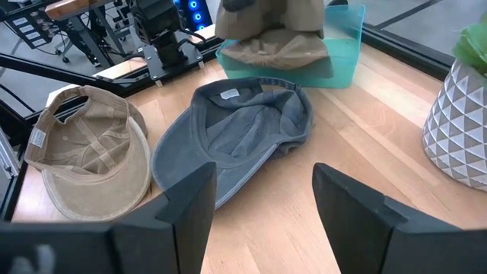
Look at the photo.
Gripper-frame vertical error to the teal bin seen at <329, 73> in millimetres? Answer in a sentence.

Go 7 millimeters up.

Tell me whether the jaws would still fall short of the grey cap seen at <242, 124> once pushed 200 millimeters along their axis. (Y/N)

Y

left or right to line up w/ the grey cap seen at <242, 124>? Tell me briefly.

Left.

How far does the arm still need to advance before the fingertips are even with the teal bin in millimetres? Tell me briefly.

334 millimeters in the pointing direction.

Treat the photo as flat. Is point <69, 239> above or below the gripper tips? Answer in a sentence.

In the photo, point <69, 239> is below the gripper tips.

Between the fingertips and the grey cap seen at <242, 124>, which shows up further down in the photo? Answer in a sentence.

The fingertips are further down in the photo.

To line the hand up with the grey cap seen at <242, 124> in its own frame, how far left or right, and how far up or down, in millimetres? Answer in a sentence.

Go 13 millimeters to the left and 69 millimeters down.

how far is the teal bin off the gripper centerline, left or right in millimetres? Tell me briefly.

Should be 134 millimeters to the right.

